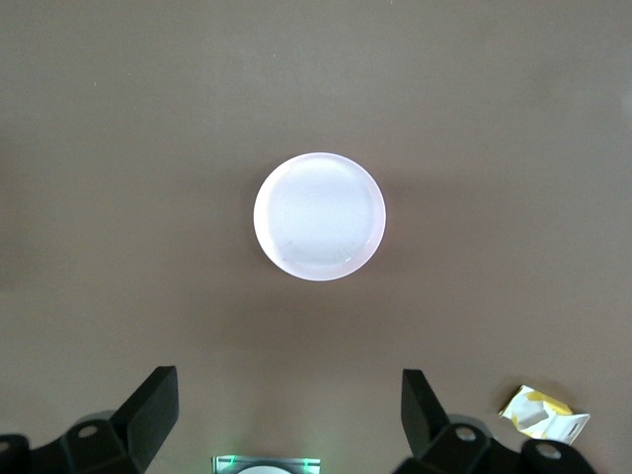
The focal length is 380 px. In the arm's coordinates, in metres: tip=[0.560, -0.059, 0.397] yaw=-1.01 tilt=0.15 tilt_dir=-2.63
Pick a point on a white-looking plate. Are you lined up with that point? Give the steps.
White-looking plate: at (319, 204)
Where the gripper would land: (309, 206)
Gap right in the picture ≈ 0.014 m
Gap up in the picture ≈ 0.002 m
Picture right, in the arm's axes = (cos(yaw), sin(yaw)) = (cos(-1.01), sin(-1.01)) = (0.532, -0.847)
Picture up, in the arm's axes = (-sin(yaw), cos(yaw)) = (0.847, 0.532)
Move = gap right × picture right + gap up × picture up = 0.014 × (0.532, -0.847) + 0.002 × (0.847, 0.532) = (0.009, -0.011) m
Target = tip + move = (0.560, -0.059) + (0.009, -0.011) = (0.569, -0.070) m
Distance to move = √(0.009² + (-0.011)²) = 0.014 m
Lined up (within 0.02 m)? 0.014 < 0.02, so yes
